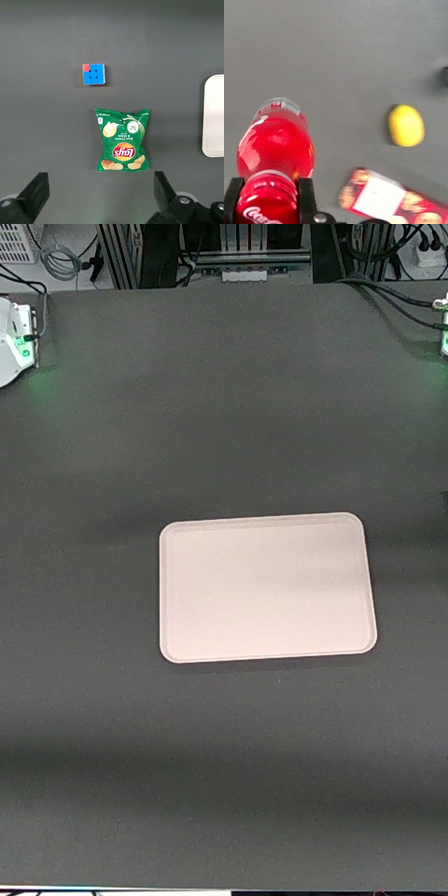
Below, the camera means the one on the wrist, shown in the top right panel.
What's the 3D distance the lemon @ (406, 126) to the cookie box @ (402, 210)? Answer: Approx. 17.4 cm.
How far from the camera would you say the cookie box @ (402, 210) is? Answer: Approx. 64.1 cm.
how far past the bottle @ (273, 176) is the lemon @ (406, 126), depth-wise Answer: Approx. 45.5 cm.
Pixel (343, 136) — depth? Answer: Approx. 62.3 cm.
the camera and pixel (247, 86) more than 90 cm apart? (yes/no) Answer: No.
